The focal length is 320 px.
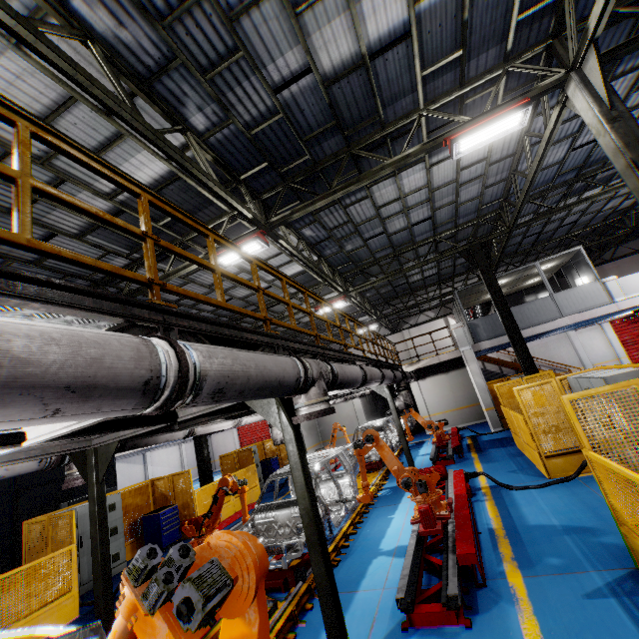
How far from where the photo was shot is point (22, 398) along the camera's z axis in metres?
1.32

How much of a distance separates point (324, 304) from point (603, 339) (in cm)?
2651

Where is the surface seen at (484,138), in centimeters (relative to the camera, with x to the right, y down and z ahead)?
(368, -404, 712)

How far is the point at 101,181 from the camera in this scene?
7.36 meters

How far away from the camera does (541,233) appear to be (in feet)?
58.6

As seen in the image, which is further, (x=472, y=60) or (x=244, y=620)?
(x=472, y=60)

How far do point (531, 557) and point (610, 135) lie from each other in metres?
7.58

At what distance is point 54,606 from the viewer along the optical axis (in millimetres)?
7168

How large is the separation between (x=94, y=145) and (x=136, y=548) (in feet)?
40.9

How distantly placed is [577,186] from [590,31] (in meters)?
10.2

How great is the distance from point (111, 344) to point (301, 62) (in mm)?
6651

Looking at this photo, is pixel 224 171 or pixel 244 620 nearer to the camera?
pixel 244 620

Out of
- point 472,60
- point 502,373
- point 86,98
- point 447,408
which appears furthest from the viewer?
point 502,373

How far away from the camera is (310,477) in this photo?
4203 millimetres

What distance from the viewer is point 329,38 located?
5.78m

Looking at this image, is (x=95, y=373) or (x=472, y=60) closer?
(x=95, y=373)

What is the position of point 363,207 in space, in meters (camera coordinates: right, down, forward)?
(1.54, -3.90, 11.09)

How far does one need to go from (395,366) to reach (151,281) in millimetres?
13727

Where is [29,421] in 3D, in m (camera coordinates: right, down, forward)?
(-1.29, 0.46, 1.42)

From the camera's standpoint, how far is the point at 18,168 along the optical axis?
2.19 meters

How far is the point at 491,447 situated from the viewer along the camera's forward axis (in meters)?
12.4

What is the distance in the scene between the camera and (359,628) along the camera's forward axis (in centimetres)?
447

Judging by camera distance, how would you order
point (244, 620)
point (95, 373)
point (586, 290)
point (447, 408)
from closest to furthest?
point (95, 373) → point (244, 620) → point (586, 290) → point (447, 408)
